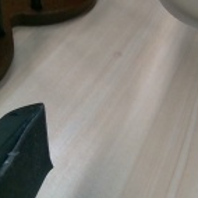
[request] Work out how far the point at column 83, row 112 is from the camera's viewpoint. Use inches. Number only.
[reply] 7.1
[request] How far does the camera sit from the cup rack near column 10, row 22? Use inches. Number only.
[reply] 8.3
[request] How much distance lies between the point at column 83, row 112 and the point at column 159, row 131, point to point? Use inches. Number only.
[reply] 1.8
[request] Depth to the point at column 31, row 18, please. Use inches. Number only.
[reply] 8.5
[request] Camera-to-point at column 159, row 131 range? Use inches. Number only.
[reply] 7.0
